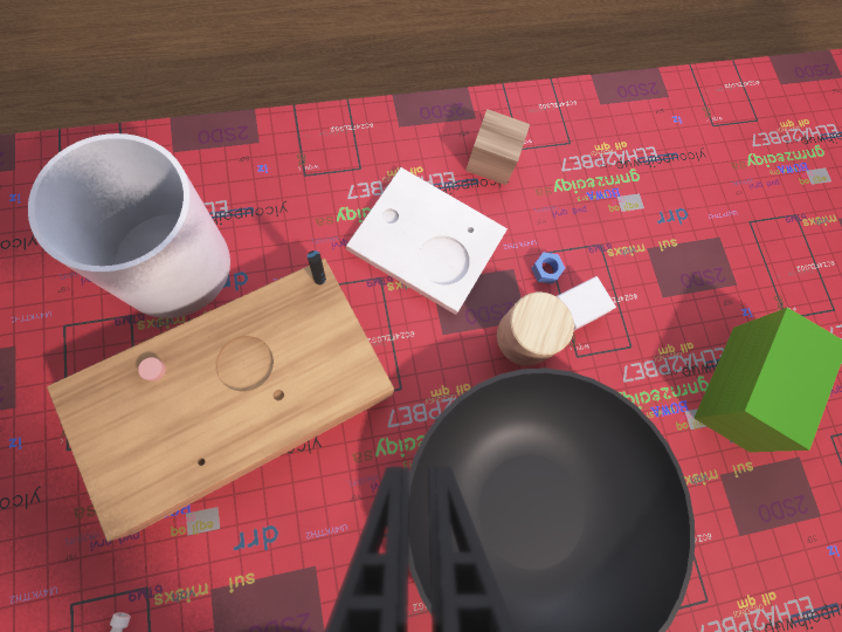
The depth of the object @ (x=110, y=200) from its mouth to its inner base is 3.4 inches.
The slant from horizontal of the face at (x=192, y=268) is 89°.
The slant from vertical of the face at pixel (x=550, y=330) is 90°.
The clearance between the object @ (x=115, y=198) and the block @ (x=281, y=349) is 0.7 inches.
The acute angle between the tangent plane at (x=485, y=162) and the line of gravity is 0°.
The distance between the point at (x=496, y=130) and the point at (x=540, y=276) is 4.3 inches.
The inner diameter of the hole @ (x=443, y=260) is 1.5 inches.
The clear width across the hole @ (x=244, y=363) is 1.3 inches.
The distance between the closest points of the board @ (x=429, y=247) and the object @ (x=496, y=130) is 1.1 inches.
